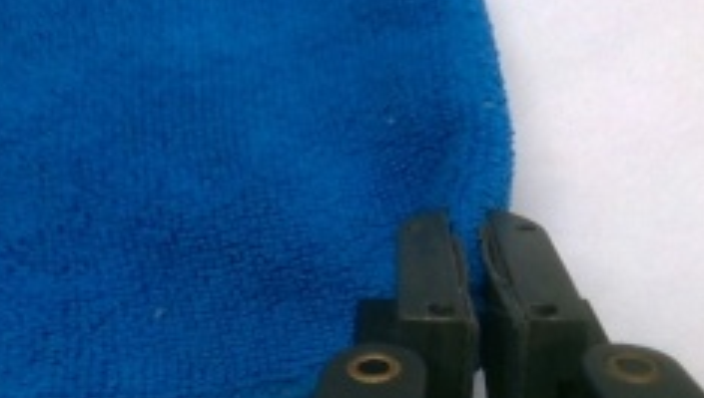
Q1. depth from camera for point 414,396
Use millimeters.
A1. about 65 mm

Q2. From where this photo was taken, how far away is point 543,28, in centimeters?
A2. about 15.7 cm

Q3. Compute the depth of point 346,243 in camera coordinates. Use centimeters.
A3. about 11.9 cm

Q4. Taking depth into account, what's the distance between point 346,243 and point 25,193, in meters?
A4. about 0.064 m

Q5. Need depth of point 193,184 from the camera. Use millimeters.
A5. about 131 mm

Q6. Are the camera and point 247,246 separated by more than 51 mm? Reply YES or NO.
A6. YES

